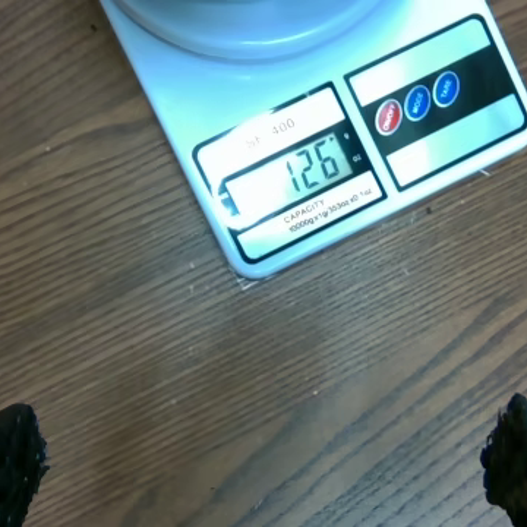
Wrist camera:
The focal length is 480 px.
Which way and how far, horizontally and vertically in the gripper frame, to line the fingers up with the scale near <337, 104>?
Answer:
2.7 centimetres right, 4.4 centimetres up
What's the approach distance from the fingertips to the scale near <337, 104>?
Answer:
about 14.4 centimetres
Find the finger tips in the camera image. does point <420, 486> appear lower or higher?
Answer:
lower
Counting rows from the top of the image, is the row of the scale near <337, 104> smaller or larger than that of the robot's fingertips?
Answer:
smaller
